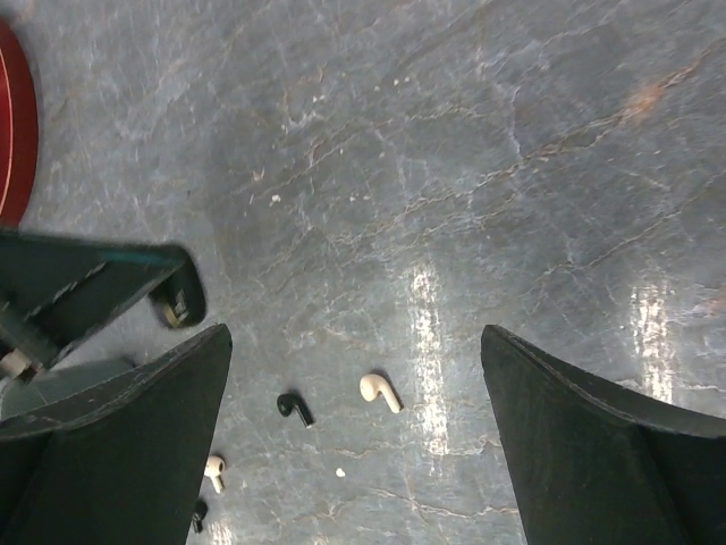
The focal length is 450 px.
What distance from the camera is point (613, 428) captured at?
0.072 metres

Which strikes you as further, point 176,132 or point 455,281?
point 176,132

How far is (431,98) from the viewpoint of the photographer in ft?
0.868

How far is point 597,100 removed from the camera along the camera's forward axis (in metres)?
0.224

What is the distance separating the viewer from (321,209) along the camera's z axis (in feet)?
1.007

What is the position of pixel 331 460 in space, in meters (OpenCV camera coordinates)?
(-0.021, 0.135, 0.319)

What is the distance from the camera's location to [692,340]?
21.2 cm

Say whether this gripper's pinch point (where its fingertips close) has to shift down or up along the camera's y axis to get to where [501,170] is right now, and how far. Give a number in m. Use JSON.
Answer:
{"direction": "up", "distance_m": 0.078}

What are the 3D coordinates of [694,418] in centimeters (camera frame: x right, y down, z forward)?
(5.5, 2.4, 7.2)

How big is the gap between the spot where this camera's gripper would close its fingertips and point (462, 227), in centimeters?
13.7

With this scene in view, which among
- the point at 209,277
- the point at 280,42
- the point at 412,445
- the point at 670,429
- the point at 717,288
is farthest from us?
the point at 209,277

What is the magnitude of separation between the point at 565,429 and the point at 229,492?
0.355 metres

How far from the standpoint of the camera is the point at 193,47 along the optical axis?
13.91 inches

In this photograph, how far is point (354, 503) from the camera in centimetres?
31.2

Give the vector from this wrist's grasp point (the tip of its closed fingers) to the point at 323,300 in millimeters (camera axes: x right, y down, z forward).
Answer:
(-24, -2, 163)

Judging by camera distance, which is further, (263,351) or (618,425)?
(263,351)

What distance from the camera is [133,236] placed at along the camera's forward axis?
0.406 meters

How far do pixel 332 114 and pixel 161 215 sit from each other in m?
0.187

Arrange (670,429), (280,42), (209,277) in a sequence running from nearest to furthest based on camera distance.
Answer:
(670,429) < (280,42) < (209,277)

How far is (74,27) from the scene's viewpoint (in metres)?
0.426

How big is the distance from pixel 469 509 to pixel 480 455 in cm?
3.7

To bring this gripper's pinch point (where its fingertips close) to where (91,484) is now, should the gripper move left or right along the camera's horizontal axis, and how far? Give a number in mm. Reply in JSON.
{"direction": "left", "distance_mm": 42}

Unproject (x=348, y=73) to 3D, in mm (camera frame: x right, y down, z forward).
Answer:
(-8, -131, 289)

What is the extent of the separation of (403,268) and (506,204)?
73 millimetres

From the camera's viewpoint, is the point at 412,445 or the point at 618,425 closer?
the point at 618,425

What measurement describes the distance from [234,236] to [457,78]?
0.652 ft

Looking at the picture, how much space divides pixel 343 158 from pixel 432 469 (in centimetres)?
21.0
